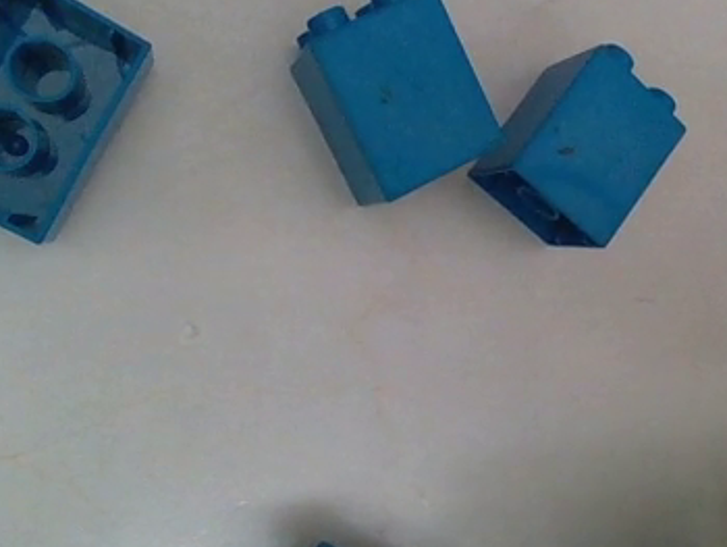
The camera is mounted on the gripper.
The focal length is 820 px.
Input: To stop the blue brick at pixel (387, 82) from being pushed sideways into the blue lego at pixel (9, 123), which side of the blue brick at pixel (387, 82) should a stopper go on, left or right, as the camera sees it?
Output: left
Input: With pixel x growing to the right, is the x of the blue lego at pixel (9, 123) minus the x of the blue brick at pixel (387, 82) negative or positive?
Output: negative
